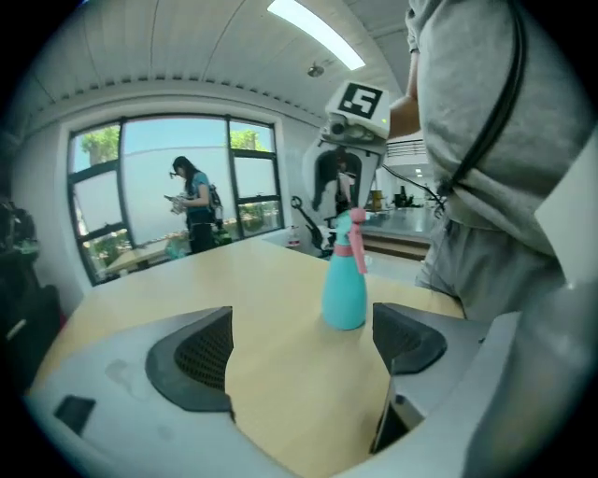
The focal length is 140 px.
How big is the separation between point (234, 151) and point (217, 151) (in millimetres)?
296

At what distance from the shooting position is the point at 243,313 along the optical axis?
0.941 feet

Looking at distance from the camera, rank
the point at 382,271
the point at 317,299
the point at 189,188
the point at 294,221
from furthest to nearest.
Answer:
the point at 294,221 > the point at 382,271 > the point at 189,188 > the point at 317,299

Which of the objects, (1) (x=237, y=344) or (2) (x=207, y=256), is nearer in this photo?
(1) (x=237, y=344)

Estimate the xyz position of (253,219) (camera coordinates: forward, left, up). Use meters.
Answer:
(2.577, 0.903, 0.354)

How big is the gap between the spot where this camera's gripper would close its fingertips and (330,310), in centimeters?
14.8

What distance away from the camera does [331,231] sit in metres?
1.956

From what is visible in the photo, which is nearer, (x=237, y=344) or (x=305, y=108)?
(x=237, y=344)

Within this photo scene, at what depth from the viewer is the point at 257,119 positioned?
208.6 centimetres

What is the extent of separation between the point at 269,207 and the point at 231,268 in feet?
7.868

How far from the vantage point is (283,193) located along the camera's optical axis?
2728 mm

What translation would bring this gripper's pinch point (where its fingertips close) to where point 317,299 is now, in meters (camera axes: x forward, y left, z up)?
(0.209, -0.029, -0.091)

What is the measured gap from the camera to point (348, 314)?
215 millimetres

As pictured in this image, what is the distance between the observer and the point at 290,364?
17.5cm

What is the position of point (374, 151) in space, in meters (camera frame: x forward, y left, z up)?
(0.165, -0.101, 0.121)

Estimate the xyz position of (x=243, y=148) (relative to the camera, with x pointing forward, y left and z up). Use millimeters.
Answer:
(2151, 1027, 1591)

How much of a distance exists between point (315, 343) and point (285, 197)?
107.25 inches

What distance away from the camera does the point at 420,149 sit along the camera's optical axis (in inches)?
197.31

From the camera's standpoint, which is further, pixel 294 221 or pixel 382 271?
pixel 294 221

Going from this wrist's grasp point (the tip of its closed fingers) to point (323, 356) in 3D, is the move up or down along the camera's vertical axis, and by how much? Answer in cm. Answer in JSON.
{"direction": "down", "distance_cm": 13.4}

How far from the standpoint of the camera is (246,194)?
237.3 cm

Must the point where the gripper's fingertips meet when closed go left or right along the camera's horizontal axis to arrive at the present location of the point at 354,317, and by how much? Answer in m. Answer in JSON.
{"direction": "right", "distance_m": 0.083}

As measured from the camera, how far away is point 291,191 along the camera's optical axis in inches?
100.90

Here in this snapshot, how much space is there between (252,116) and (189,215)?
210.8cm

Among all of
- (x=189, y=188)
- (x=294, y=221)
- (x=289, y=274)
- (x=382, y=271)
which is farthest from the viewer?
(x=294, y=221)

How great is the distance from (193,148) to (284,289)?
100.52 inches

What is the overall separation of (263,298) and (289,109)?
3.221 m
